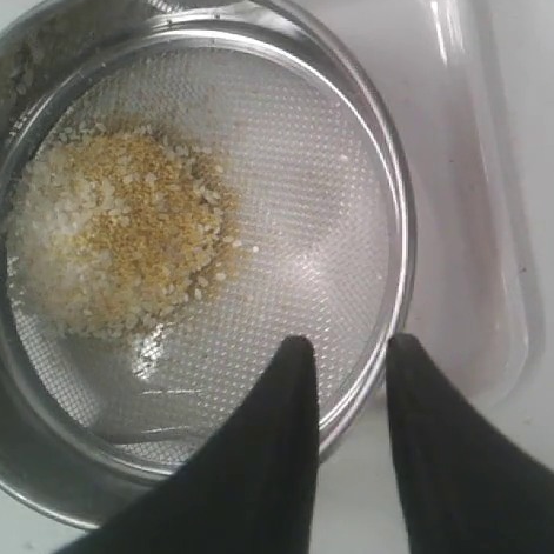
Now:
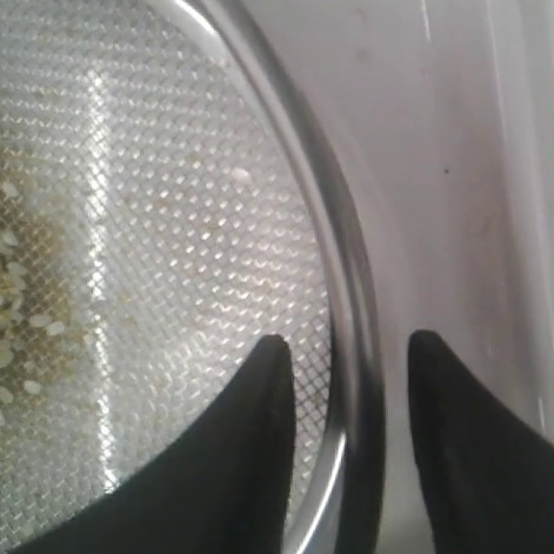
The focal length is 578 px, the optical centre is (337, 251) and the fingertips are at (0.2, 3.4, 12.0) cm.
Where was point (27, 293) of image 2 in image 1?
[222, 225]
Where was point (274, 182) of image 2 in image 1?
[363, 163]
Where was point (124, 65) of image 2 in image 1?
[285, 106]
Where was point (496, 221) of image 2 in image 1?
[478, 185]
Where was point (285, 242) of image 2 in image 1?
[367, 194]
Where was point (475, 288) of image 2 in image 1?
[467, 220]
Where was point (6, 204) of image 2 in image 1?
[216, 177]
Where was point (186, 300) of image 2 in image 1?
[306, 230]
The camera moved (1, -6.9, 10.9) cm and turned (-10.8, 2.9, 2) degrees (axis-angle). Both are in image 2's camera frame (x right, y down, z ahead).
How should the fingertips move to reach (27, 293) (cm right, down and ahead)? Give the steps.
In image 1: (222, 225)
Lens distortion: small
Without the rotation = (222, 225) rotated by (10.8, -2.9, -2) degrees = (185, 117)
Disparity in y = 117 - 293 = -176 px
Pixels from centre = 117 - 251 = -134 px
Depth = (focal length * move down - pixels from centre * move ahead) / disparity = (578 * (-6.9) - (-134) * 10.9) / (-176) = (-3988.2 - (-1460.6)) / (-176) = -2527.6 / (-176) = 14.4 cm
Right of the camera = (x - centre x) * depth / focal length = (27 - 337) * 14.4 / 578 = -7.7 cm
Down from the camera = (y - centre y) * depth / focal length = (293 - 251) * 14.4 / 578 = 1.0 cm
From the fingertips = (right, down, depth) - fingertips = (-7.7, 1.0, 14.4) - (0.2, 3.4, 12.0) = (-7.9, -2.4, 2.4) cm
Between the fingers? no
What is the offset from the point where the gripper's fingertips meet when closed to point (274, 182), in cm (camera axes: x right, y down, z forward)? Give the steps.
In image 1: (363, 163)
Lens distortion: small
Without the rotation = (363, 163) rotated by (10.8, -2.9, -2) degrees = (329, 47)
Disparity in y = 47 - 182 = -135 px
Pixels from centre = 47 - 251 = -204 px
Depth = (focal length * move down - pixels from centre * move ahead) / disparity = (578 * (-6.9) - (-204) * 10.9) / (-135) = (-3988.2 - (-2223.6)) / (-135) = -1764.6 / (-135) = 13.1 cm
Right of the camera = (x - centre x) * depth / focal length = (274 - 337) * 13.1 / 578 = -1.4 cm
Down from the camera = (y - centre y) * depth / focal length = (182 - 251) * 13.1 / 578 = -1.6 cm
From the fingertips = (right, down, depth) - fingertips = (-1.4, -1.6, 13.1) - (0.2, 3.4, 12.0) = (-1.6, -5.0, 1.1) cm
Between the fingers? no
